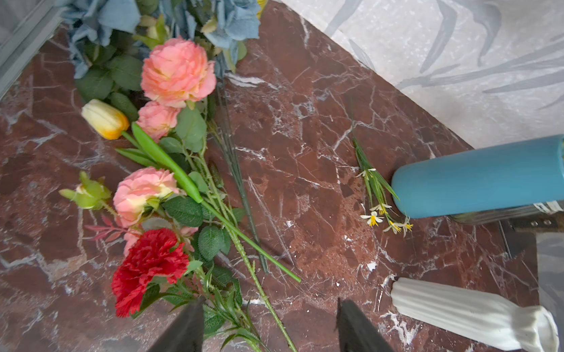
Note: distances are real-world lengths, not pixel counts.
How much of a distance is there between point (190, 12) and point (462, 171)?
43.0 centimetres

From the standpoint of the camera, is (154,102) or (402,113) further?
(402,113)

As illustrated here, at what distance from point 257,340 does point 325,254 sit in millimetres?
157

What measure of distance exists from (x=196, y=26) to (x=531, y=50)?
22.18 inches

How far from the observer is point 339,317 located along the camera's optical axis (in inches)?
3.47

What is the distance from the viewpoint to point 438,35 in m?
0.444

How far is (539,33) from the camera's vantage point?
0.404 meters

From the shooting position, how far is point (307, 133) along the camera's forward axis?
40.2 centimetres

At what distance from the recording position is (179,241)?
240 millimetres

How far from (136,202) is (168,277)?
0.082m

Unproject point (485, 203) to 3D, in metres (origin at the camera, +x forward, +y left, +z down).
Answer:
(0.341, -0.293, 0.038)

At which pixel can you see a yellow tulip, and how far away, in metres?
(105, 118), 0.244 metres

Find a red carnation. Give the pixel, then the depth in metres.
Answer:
(147, 264), 0.183 metres

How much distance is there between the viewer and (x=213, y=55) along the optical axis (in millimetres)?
311

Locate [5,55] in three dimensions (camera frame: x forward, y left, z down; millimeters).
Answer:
(281, 359, -146)

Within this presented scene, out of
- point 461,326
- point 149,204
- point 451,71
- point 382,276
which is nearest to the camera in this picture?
point 149,204

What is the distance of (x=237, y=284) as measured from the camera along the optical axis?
0.279m

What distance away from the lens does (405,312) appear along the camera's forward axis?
1.278 ft

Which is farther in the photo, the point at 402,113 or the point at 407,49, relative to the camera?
the point at 402,113
